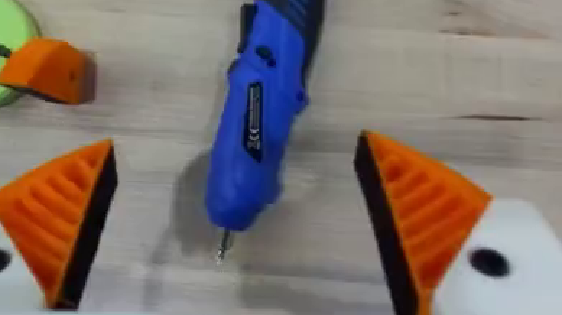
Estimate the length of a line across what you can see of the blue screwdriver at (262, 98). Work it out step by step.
Actual size ~ 5.2 cm
Edges: (228, 91), (304, 108)
Size in pixels = sqrt((304 - 228)**2 + (108 - 91)**2) = 78 px
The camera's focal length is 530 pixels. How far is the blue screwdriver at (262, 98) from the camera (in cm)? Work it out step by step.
Depth = focal length * actual size / size in pixels = 530 * 5.2 / 78 = 35.3 cm
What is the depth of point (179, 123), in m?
0.384
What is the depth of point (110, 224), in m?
0.380
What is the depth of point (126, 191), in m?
0.382
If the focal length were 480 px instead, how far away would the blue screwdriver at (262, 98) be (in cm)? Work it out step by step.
Depth = focal length * actual size / size in pixels = 480 * 5.2 / 78 = 32.0 cm
